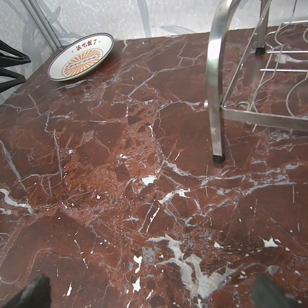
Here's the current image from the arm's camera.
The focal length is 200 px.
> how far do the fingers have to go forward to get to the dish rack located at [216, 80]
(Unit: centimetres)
13.9 centimetres ahead.
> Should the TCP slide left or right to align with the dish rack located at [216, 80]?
The dish rack located at [216, 80]? right.
